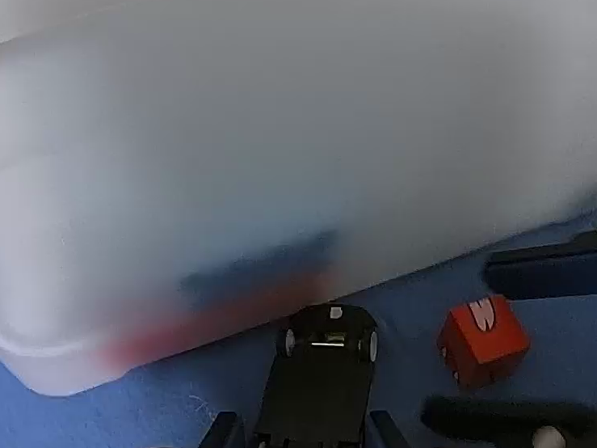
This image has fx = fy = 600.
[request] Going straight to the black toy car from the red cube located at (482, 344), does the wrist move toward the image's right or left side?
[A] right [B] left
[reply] [B] left
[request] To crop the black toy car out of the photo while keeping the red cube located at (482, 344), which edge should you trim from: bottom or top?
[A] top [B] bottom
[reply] [B] bottom
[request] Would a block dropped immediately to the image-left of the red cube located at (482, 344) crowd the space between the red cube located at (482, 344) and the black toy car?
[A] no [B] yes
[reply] [B] yes
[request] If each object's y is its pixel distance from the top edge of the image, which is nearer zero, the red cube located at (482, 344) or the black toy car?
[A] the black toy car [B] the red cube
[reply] [B] the red cube
